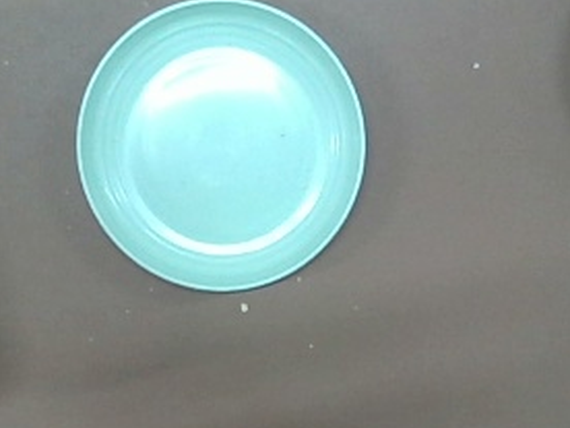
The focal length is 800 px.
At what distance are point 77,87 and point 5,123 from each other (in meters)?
0.057

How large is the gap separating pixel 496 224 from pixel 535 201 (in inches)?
1.29

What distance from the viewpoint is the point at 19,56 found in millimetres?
567

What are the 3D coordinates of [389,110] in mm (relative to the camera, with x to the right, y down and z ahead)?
(74, -72, 585)

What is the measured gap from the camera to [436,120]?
0.588 meters

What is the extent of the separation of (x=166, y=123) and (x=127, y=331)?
15.6cm

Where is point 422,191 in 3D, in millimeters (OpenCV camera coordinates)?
(99, -15, 592)

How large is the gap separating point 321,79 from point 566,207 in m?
0.205

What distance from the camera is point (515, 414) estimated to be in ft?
2.006

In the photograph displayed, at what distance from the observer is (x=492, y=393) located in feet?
1.998

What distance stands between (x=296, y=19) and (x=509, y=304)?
260 millimetres

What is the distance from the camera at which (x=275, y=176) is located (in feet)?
1.895

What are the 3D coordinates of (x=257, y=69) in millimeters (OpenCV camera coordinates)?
(-20, -99, 570)

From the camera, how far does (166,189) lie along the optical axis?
0.575 metres

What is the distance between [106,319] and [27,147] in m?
0.136

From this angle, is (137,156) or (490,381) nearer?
(137,156)

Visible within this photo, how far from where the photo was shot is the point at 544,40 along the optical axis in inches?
23.14

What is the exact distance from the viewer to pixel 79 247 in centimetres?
58.1

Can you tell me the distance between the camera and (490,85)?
1.930 feet
